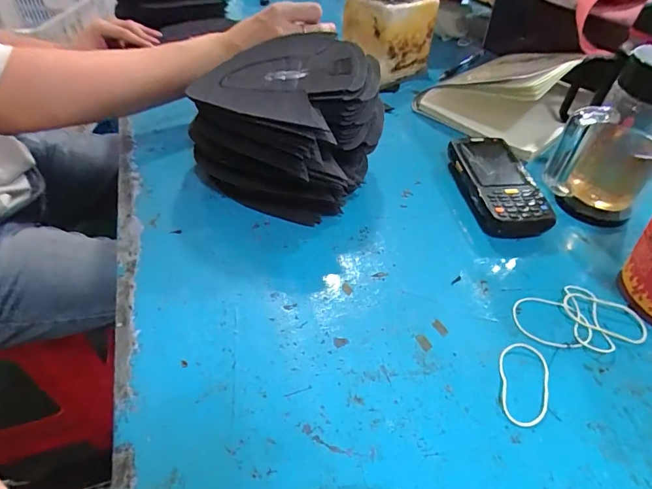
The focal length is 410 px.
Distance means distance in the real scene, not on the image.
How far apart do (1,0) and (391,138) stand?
176.3 cm

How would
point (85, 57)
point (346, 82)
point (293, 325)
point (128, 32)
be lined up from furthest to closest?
point (128, 32), point (85, 57), point (346, 82), point (293, 325)

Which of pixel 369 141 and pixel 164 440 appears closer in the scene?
pixel 164 440

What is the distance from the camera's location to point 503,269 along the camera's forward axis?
0.381 meters

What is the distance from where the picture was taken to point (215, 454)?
0.849ft

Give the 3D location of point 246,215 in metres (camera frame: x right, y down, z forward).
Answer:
(-0.081, -0.030, 0.419)

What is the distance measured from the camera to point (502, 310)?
1.147 ft

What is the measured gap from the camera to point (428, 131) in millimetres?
568

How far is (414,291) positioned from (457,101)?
0.353m

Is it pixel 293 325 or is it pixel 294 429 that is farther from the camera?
pixel 293 325

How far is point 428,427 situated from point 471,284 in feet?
0.459

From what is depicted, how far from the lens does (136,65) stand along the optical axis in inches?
18.89

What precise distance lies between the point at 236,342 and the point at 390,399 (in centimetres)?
12.3

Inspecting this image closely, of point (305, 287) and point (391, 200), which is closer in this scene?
point (305, 287)

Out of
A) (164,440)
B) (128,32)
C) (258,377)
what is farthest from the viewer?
(128,32)

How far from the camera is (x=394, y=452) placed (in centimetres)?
26.3

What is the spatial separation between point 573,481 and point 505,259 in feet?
0.628

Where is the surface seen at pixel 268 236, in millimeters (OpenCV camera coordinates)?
(-56, -7, 399)

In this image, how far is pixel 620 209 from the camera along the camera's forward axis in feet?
1.416

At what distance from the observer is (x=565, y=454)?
0.877ft

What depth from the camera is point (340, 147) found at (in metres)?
0.390

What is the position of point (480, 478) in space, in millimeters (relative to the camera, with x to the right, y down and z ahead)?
(97, 146, 256)

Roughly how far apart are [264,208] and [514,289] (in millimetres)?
249
